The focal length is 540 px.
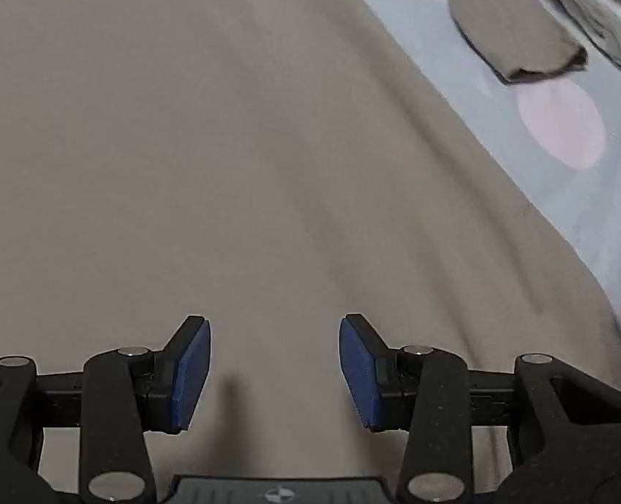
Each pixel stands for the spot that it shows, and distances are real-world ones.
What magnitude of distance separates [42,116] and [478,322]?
0.767 ft

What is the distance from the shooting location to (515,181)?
10.95 inches

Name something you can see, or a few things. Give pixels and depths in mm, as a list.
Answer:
- taupe long-sleeved jersey shirt (101, 121): 250 mm

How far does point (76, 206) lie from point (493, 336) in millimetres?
195

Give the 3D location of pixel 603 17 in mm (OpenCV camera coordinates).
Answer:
(221, -166, 332)

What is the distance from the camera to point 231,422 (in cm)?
19.9

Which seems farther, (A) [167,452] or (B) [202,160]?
(B) [202,160]

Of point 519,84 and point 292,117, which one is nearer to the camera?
point 292,117

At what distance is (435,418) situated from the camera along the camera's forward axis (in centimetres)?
8.3

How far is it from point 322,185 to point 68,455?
0.534ft

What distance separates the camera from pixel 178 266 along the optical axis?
0.733 feet

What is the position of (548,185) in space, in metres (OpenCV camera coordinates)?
(0.133, -0.034, 0.281)

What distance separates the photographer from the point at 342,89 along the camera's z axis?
284mm

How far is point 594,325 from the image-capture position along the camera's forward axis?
0.245 m

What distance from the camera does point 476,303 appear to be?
240mm

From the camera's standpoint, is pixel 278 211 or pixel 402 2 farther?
pixel 402 2

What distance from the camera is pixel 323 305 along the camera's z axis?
22.7 centimetres

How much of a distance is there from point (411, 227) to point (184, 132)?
0.388ft
